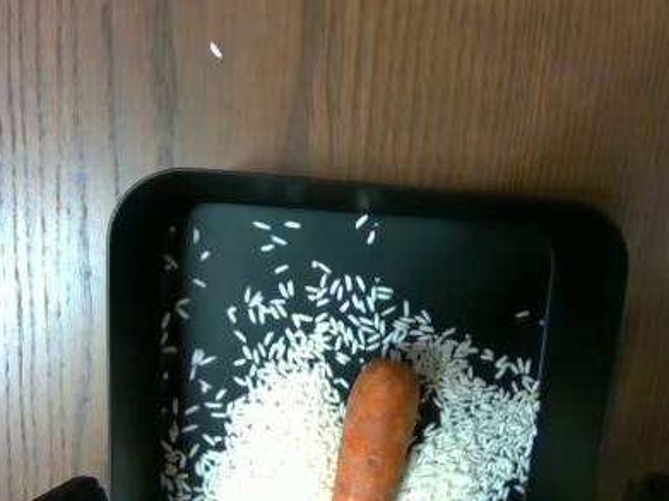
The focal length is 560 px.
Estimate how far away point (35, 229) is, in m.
0.21
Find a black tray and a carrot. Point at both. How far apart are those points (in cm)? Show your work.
Black tray: pixel (137, 342), depth ≈ 20.5 cm
Carrot: pixel (368, 479), depth ≈ 22.2 cm
Offset across the image ≈ 10.2 cm
Depth offset = 22.2 − 20.5 = 1.7 cm
Distance = √(offset across the image² + depth offset²) = √(10.2² + 1.7²) = 10.3 cm
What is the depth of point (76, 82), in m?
0.21
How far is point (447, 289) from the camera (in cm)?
24.0
